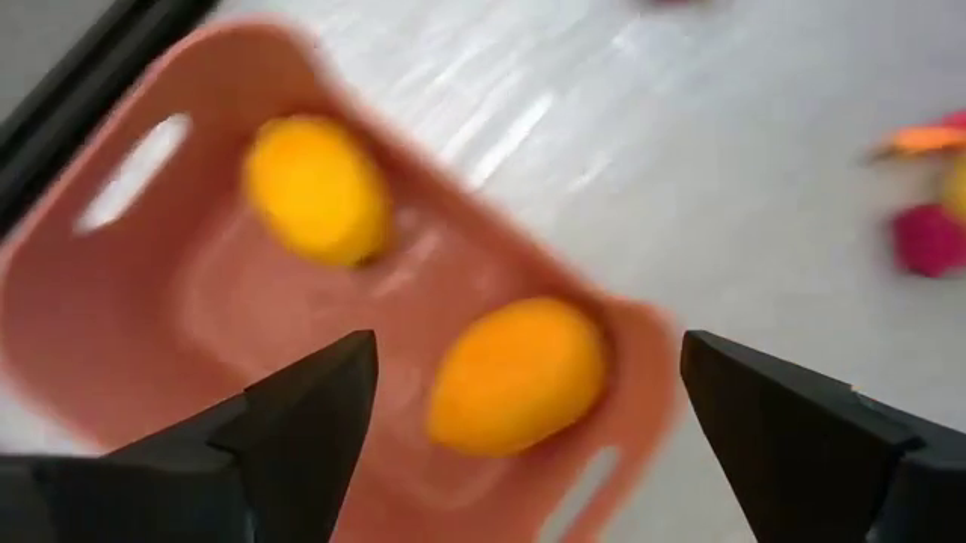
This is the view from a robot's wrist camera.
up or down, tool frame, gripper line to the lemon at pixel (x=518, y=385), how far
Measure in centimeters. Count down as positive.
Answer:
4.6
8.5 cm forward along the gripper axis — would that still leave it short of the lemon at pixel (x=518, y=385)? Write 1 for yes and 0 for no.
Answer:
0
